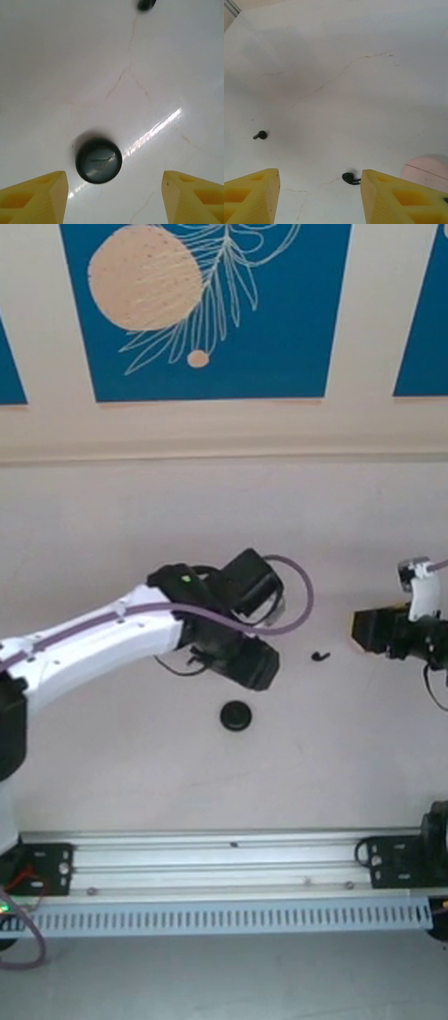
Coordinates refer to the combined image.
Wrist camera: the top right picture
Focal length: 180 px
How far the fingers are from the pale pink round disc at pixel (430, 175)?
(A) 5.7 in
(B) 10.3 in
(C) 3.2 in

A

